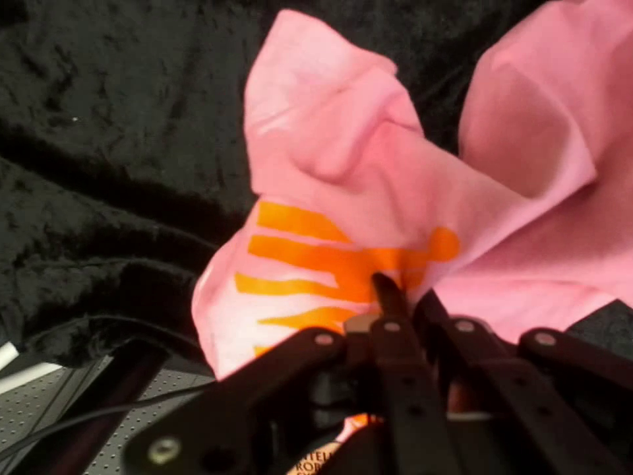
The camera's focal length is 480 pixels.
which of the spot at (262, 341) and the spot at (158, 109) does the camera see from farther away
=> The spot at (158, 109) lies farther out.
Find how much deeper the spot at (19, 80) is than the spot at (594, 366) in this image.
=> Close to 0.194 metres.
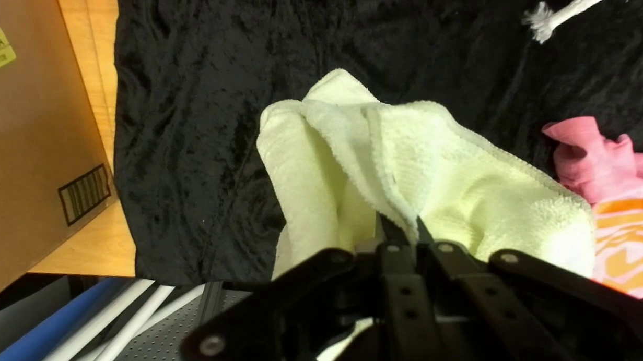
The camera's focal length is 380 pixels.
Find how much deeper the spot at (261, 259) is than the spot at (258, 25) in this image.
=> Close to 0.092 metres.
